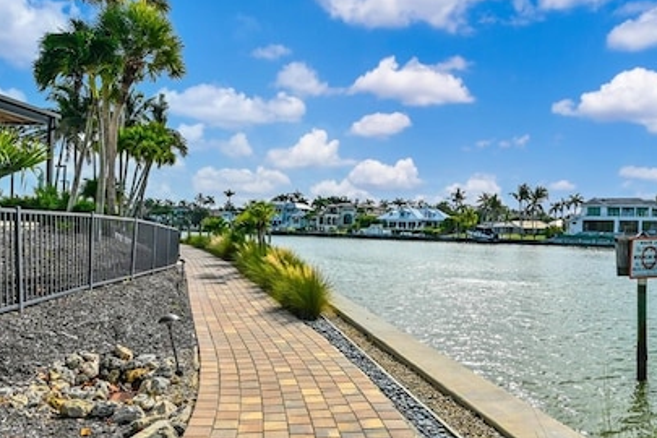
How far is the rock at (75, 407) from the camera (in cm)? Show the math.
Endpoints: (55, 407), (94, 407)
Physical size ≈ 25.2 cm
Size in pixels = 94 - 55 = 39 px
Focal length ≈ 640 px
Distance from the camera = focal length × physical size / size in pixels = 640 × 25.2 / 39 = 413.5 cm
